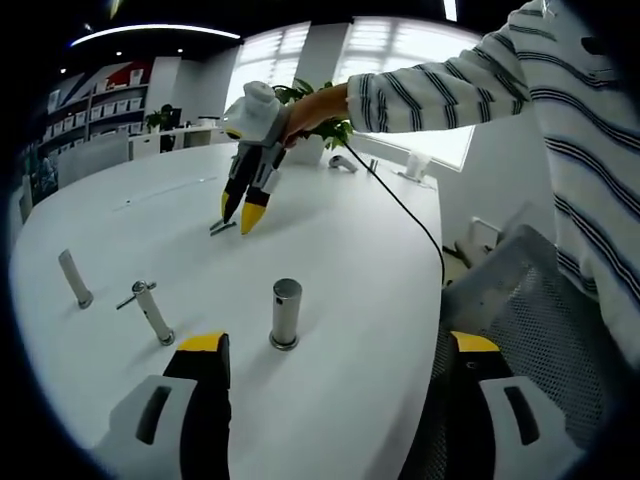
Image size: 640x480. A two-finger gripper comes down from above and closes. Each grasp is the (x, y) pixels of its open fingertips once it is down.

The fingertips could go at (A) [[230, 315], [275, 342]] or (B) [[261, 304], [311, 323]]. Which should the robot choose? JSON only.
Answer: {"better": "B", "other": "slips"}

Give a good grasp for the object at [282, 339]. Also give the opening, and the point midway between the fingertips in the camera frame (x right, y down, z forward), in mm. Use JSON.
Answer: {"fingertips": [[260, 306], [306, 330]], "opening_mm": 41, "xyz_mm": [-39, 55, 149]}

